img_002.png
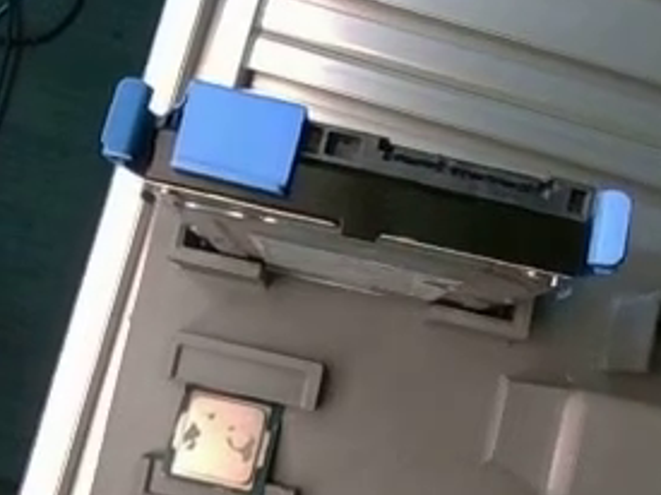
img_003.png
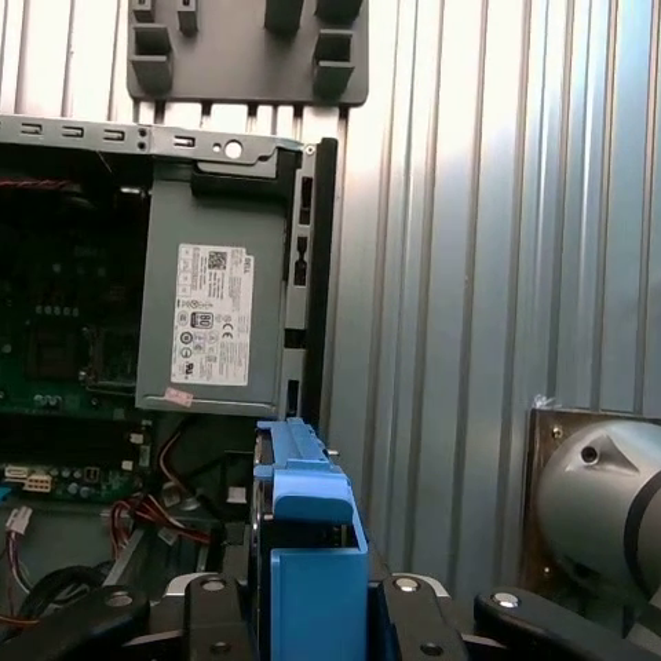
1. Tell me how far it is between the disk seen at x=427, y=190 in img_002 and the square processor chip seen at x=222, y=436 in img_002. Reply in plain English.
Around 0.169 metres.
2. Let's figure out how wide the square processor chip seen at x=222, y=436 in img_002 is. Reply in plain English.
Probably around 0.037 metres.
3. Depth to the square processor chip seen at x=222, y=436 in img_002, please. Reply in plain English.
Its depth is about 0.351 metres.
